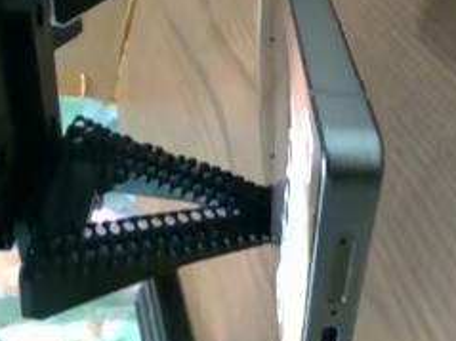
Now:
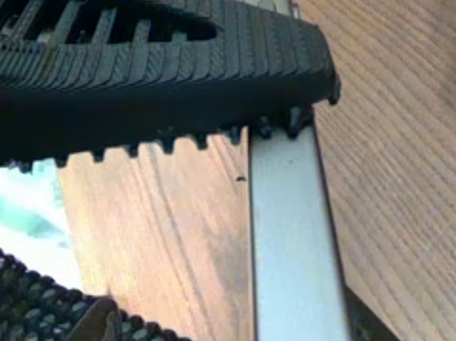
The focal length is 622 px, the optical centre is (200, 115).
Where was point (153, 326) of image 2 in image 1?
moved
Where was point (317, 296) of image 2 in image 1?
moved
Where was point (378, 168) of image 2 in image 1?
[455, 150]
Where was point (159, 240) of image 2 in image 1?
hidden
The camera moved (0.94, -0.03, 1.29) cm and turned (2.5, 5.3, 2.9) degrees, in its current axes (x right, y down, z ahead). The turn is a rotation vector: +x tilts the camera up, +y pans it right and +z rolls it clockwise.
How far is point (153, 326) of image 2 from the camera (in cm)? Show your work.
Match in image 1: it moved, so can't triangulate
Estimated depth ≈ 13.3 cm
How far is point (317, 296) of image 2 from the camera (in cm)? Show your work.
Match in image 1: it moved, so can't triangulate
Estimated depth ≈ 6.2 cm
